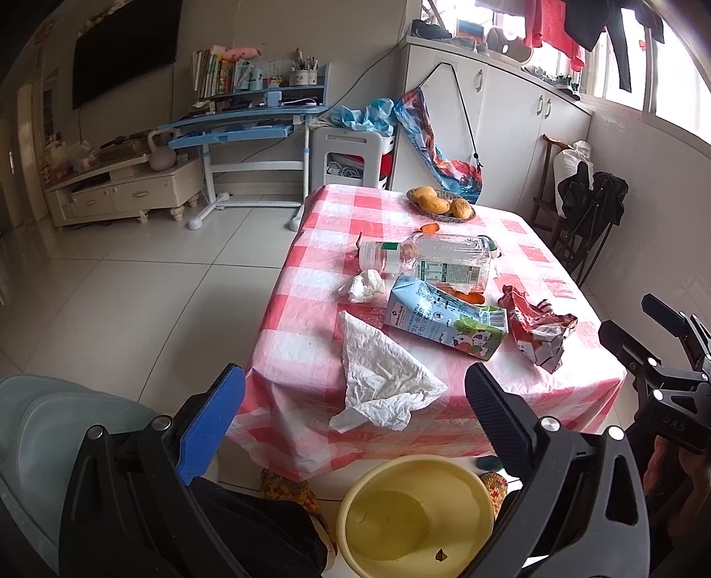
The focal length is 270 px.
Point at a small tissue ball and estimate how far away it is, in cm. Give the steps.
Location: (362, 285)
Opposite edges: (354, 276), (371, 302)
Size in the image = √((371 - 354)² + (302 - 276)²) = 31 px
Physical size ≈ 3.3 cm
Distance = focal length × physical size / size in the image = 270 × 3.3 / 31 = 28.7 cm
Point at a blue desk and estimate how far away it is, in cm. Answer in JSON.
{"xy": [249, 120], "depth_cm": 96.5}
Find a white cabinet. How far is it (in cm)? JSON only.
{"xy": [511, 116], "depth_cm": 102.6}
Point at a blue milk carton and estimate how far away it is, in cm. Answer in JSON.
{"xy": [445, 318], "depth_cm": 24.5}
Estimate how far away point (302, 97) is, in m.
1.13
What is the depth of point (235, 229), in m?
1.24
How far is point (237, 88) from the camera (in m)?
1.05
